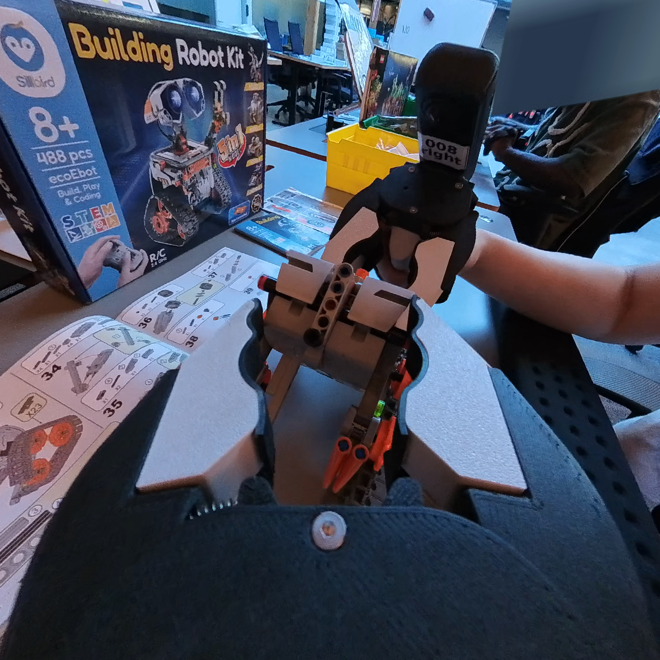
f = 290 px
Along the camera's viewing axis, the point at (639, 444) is 0.318 m out.
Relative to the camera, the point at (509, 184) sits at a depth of 1.007 m.
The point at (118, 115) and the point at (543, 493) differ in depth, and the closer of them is the point at (543, 493).
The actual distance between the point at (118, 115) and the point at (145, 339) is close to 0.195 m.
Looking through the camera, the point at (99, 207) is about 0.274 m away.
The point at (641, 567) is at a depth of 0.194 m.
